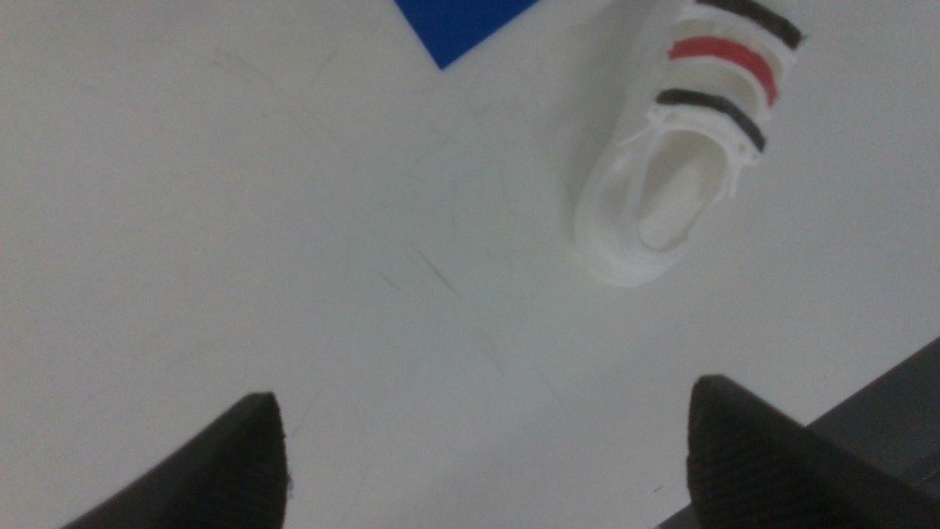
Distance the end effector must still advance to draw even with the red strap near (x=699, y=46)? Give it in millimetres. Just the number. 138
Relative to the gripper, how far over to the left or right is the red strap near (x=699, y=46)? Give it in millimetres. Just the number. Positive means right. 74
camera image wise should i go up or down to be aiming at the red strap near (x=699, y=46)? up
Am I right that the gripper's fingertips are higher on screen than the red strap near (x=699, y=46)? no
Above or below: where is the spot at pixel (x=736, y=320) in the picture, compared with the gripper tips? above
